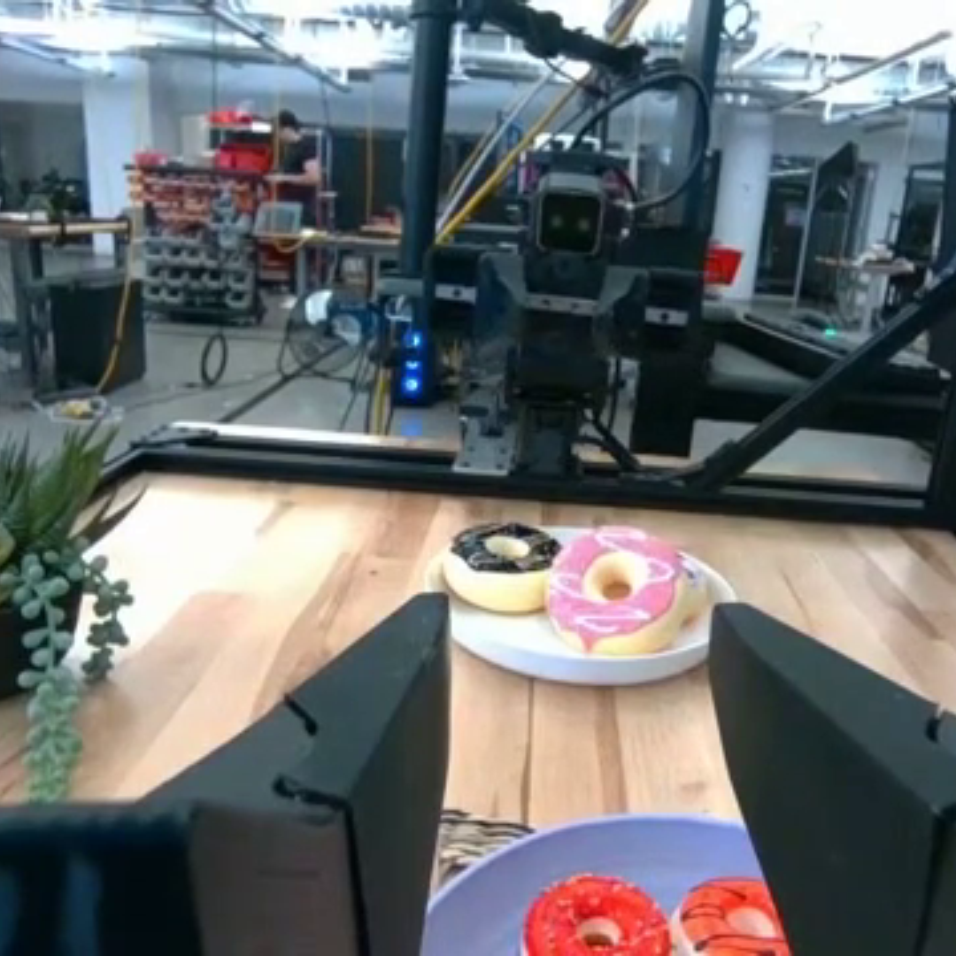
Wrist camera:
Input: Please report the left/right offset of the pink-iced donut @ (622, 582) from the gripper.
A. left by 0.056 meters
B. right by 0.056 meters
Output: B
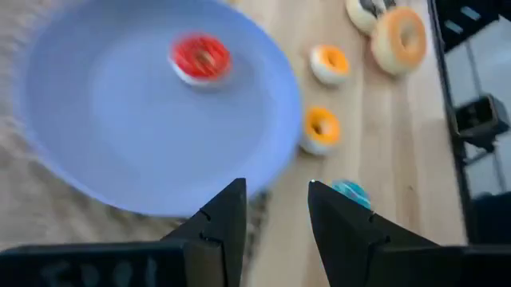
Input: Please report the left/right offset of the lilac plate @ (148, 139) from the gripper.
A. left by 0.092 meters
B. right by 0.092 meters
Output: A
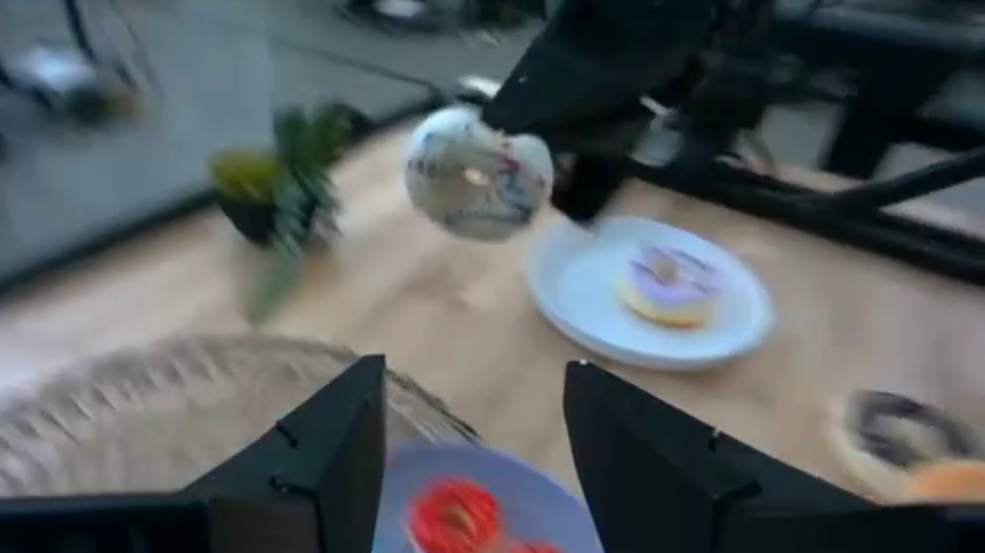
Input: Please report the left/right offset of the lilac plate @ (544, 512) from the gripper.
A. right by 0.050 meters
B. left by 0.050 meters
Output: A
